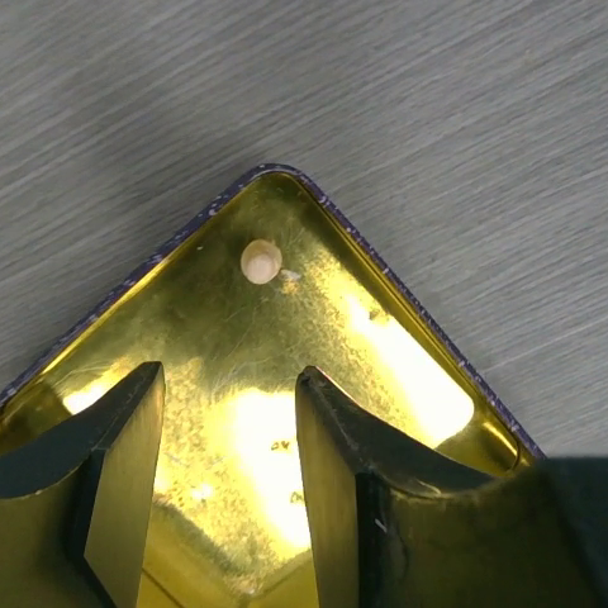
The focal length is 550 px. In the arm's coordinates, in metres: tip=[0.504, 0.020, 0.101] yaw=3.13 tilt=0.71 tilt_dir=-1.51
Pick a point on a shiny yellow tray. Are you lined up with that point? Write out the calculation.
Shiny yellow tray: at (233, 332)
Where the gripper would land if lowered straight down: (240, 322)
Error right in the image: about -0.002 m
Error up in the image: about -0.005 m
Image right, in the arm's axes = (cos(yaw), sin(yaw)) = (cos(3.13), sin(3.13)) = (-1.000, 0.012)
Image up, in the arm's axes = (-sin(yaw), cos(yaw)) = (-0.012, -1.000)
Move = error right * image right + error up * image up = -0.002 * (-1.000, 0.012) + (-0.005) * (-0.012, -1.000) = (0.002, 0.005) m
New position = tip + move = (0.504, 0.020) + (0.002, 0.005) = (0.506, 0.025) m
Distance to move = sqrt(0.002^2 + 0.005^2) = 0.005 m
Lined up (within 0.02 m)? 0.005 < 0.02, so yes
